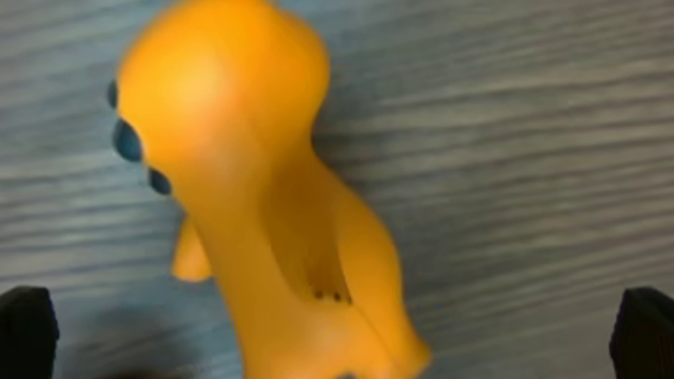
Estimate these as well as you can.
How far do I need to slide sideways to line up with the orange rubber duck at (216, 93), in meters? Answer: Best guess: 0.031 m left.
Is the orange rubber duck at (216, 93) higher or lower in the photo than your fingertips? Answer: The orange rubber duck at (216, 93) is higher in the photo.
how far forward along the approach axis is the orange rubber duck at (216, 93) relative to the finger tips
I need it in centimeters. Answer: Roughly 8.3 cm ahead of the tips.
